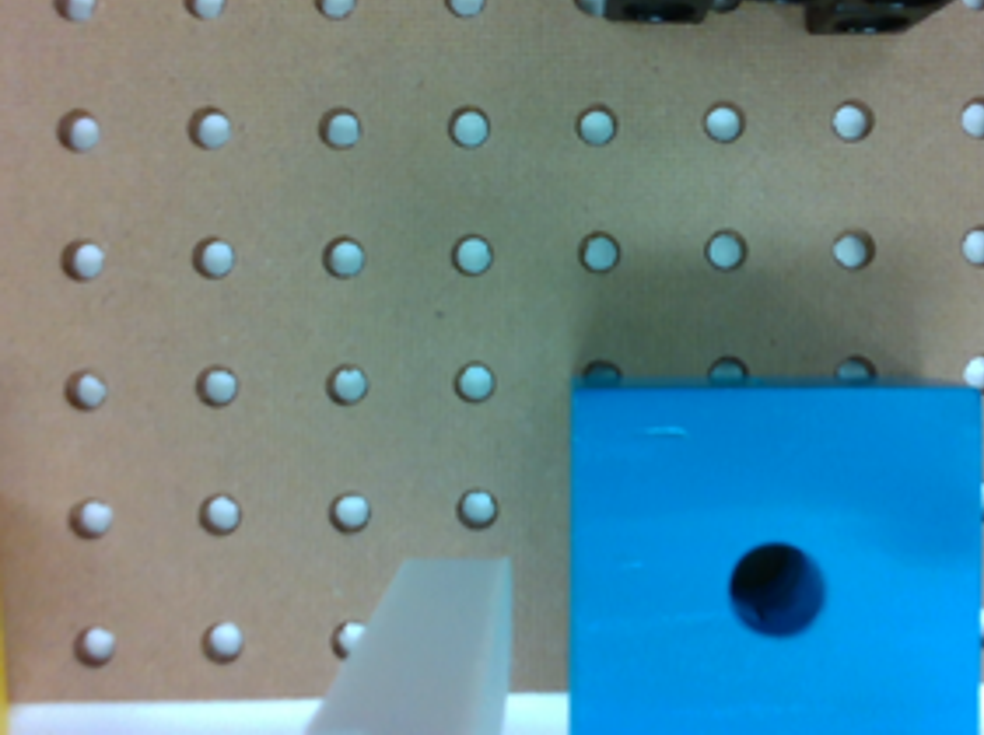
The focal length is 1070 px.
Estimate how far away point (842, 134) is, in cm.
21.5
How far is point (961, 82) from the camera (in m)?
0.213
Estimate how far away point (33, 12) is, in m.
0.211
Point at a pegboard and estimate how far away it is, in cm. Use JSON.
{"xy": [530, 61], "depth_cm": 21.1}
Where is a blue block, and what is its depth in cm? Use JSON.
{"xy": [775, 540], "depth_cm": 18.3}
